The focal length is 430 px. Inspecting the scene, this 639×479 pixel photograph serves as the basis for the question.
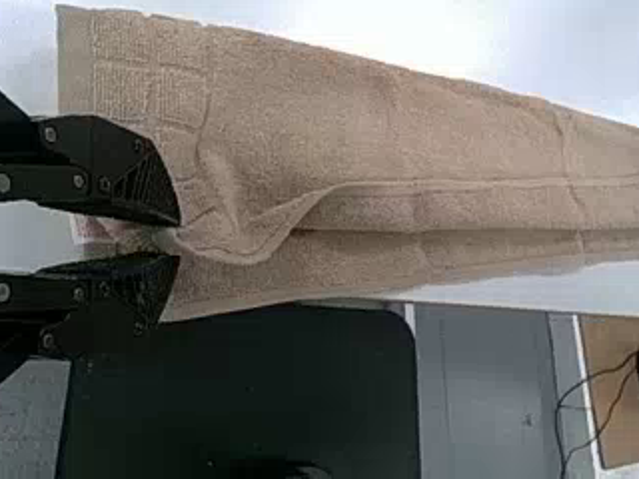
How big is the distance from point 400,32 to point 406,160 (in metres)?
0.122

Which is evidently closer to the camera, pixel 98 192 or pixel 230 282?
pixel 98 192

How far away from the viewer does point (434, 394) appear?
1.313 meters

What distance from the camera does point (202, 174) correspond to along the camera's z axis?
23.8 centimetres

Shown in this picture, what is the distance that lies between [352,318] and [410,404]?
184 millimetres

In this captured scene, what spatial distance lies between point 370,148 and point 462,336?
1.259m

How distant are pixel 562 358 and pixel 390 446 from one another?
44.26 inches

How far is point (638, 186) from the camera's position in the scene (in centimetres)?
44.1

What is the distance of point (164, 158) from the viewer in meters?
0.232

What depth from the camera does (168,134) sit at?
23.4cm

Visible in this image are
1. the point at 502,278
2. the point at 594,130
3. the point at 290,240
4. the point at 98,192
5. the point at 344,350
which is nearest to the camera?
the point at 98,192

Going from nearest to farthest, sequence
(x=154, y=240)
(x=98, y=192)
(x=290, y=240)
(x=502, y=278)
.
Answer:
1. (x=98, y=192)
2. (x=154, y=240)
3. (x=290, y=240)
4. (x=502, y=278)

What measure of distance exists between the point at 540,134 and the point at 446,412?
1.137 m

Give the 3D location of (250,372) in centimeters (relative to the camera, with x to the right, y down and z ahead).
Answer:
(-10.0, 19.4, 63.3)

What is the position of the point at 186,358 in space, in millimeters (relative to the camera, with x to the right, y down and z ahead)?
(-188, 169, 616)

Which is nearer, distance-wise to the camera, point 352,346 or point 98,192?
point 98,192

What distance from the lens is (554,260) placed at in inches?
14.43

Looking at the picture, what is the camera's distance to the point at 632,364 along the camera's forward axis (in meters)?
1.582

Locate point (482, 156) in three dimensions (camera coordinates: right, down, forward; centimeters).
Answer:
(13.0, -6.6, 34.2)

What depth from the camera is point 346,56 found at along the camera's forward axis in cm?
29.3

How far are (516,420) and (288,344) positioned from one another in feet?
3.650

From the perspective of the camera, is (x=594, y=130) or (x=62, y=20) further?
(x=594, y=130)

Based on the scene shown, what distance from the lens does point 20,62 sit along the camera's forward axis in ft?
0.708
